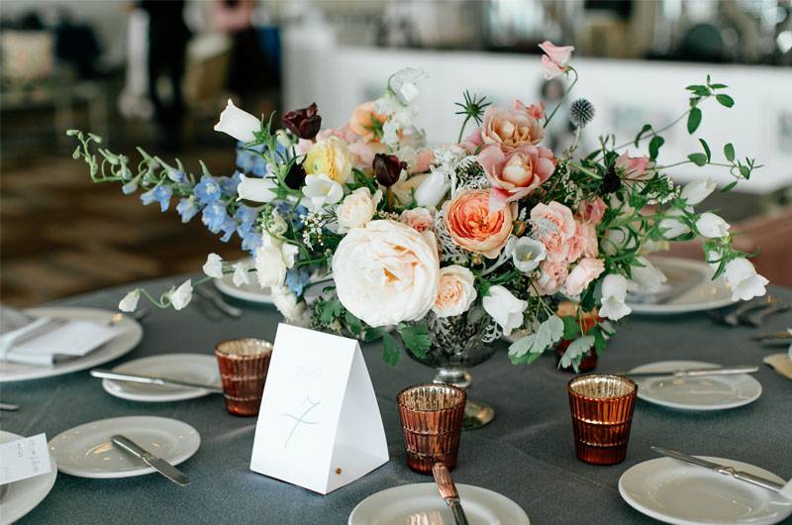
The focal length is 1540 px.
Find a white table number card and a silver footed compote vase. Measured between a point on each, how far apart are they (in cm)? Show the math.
White table number card: at (318, 412), depth ~ 143.2 cm
Silver footed compote vase: at (461, 356), depth ~ 150.9 cm
Gap across the image ~ 14.5 cm
Depth gap = 150.9 - 143.2 = 7.7 cm
Distance = sqrt(gap across the image**2 + depth gap**2) = sqrt(14.5**2 + 7.7**2) = 16.4 cm
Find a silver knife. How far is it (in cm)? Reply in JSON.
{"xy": [722, 469], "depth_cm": 139.9}
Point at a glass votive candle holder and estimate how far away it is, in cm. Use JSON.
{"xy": [431, 424], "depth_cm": 141.0}
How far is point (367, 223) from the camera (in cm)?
138.9
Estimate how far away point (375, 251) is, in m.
1.368
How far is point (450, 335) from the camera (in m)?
1.471
